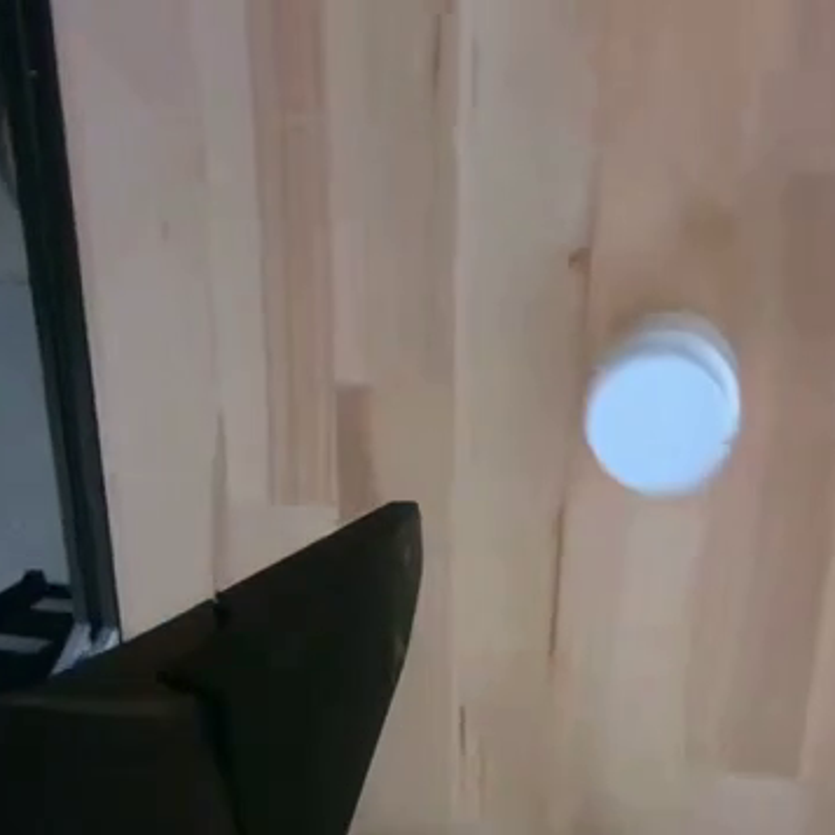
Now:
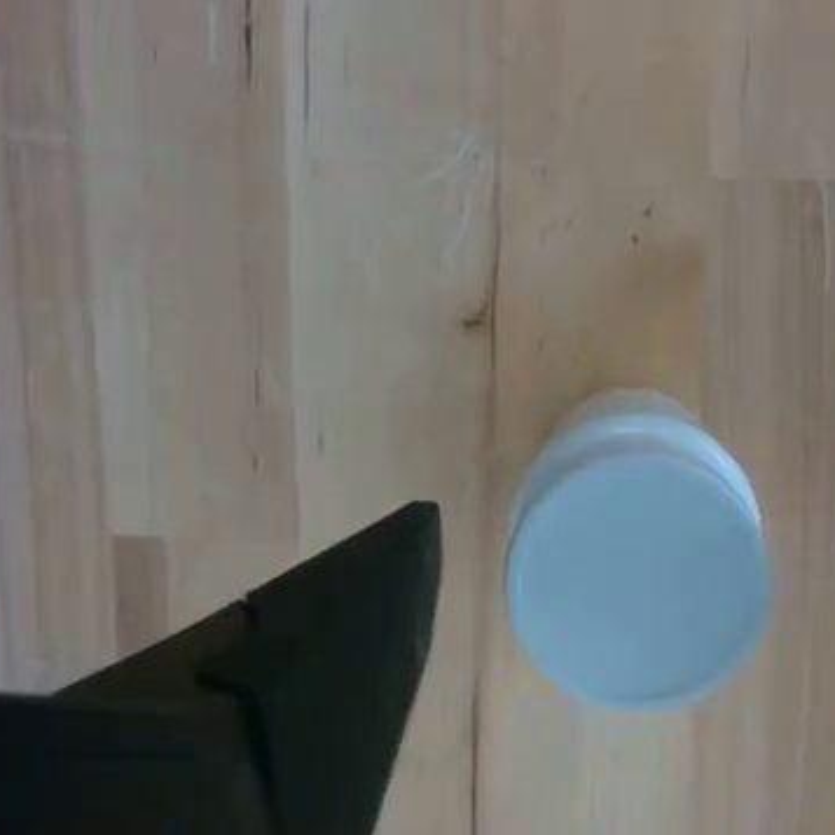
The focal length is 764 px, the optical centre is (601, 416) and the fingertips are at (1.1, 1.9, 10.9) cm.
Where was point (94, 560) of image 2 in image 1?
[325, 404]
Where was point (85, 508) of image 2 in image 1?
[321, 366]
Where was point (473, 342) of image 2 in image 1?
[575, 272]
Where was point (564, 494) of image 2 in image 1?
[626, 376]
